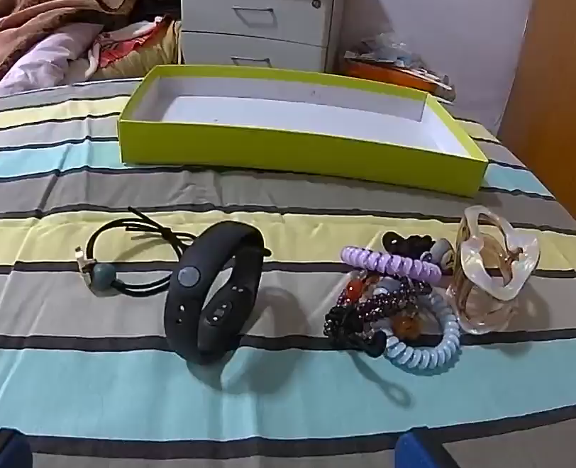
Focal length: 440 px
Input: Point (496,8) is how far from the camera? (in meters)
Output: 1.227 m or so.
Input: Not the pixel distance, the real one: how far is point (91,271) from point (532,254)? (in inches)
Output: It comes to 9.1 in.
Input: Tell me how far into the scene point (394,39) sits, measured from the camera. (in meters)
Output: Point (394,39) sits about 1.347 m away.
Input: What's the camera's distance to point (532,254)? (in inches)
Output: Estimated at 8.4 in.
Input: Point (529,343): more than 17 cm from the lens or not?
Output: yes
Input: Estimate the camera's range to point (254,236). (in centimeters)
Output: The depth is 18.3 cm.
